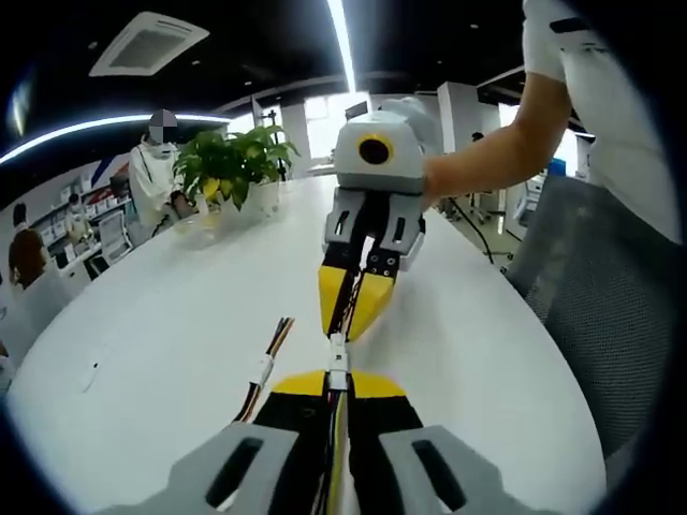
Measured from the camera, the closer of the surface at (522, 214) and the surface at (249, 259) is the surface at (249, 259).
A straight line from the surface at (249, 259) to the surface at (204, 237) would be 1.1 feet long.
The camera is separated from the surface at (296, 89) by 13.8 feet.
